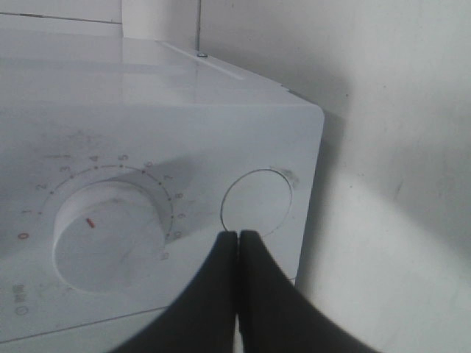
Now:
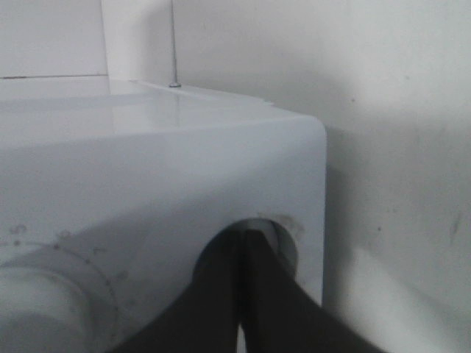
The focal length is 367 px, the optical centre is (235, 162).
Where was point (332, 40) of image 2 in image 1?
[338, 46]
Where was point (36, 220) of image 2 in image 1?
[134, 153]
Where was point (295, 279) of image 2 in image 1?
[288, 215]
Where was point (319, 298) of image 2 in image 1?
[302, 231]
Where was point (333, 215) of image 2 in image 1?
[320, 176]
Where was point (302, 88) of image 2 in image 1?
[311, 77]
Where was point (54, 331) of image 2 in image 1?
[146, 219]
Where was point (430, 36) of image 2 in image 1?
[402, 61]
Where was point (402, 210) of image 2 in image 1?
[368, 176]
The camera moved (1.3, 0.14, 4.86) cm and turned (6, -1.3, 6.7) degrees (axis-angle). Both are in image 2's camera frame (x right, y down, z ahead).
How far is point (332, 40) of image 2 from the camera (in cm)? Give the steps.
Same point in image 1: (338, 46)
Lens distortion: small
Without the rotation = (338, 46) rotated by (-6, 1.3, -6.7) degrees = (332, 75)
Shift in y = 75 - 40 = 35 px
Pixels from centre = 75 - 162 = -87 px
Depth = (focal length · move down - pixels from centre · move ahead) / shift = (367 · 0.14 - (-87) · 4.86) / 35 = (51.38 - (-422.82)) / 35 = 474.2 / 35 = 13.5 cm
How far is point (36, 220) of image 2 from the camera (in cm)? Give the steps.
Same point in image 1: (134, 153)
Lens distortion: small
Without the rotation = (134, 153) rotated by (-6, 1.3, -6.7) degrees = (144, 203)
Shift in x = 144 - 36 = 108 px
Pixels from centre = 144 - 235 = -91 px
Depth = (focal length · move right - pixels from centre · move ahead) / shift = (367 · 1.3 - (-91) · 4.86) / 108 = (477.1 - (-442.26)) / 108 = 919.36 / 108 = 8.5 cm
